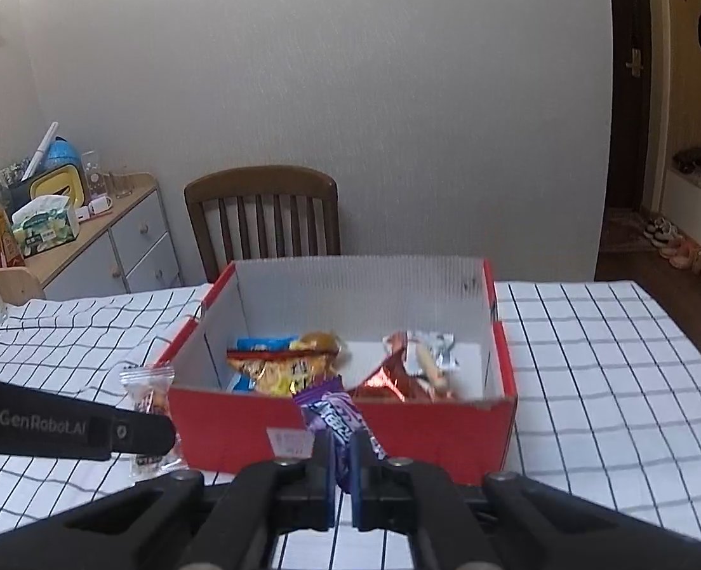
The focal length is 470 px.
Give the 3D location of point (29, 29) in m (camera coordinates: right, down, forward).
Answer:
(-0.919, -0.775, 0.993)

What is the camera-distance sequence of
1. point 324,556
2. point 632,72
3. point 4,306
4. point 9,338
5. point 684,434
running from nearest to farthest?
point 324,556 < point 684,434 < point 9,338 < point 4,306 < point 632,72

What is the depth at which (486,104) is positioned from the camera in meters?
1.113

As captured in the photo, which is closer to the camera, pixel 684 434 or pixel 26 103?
pixel 684 434

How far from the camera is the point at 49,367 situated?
0.538 meters

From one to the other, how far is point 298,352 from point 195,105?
964mm

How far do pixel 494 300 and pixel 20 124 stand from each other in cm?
130.3

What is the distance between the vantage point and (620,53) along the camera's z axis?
90.54 inches

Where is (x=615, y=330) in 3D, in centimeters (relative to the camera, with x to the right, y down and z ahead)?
(32.2, 4.8, 50.9)

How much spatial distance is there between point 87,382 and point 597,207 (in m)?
1.308

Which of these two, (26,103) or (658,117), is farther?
(658,117)

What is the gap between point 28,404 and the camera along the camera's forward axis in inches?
4.03

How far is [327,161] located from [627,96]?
2.320m

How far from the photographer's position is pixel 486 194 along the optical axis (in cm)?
123.1

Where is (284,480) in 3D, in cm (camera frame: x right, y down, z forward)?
(-1.4, 4.0, 9.1)

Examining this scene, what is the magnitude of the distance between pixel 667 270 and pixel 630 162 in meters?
0.875

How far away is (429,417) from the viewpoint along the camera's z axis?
0.982ft

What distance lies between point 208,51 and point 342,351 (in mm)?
942

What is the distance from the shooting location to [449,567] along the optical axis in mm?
55

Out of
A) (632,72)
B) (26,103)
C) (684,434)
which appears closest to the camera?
(684,434)

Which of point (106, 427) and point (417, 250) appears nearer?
point (106, 427)

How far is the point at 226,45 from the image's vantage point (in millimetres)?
1059

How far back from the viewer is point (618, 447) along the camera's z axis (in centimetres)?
35.7
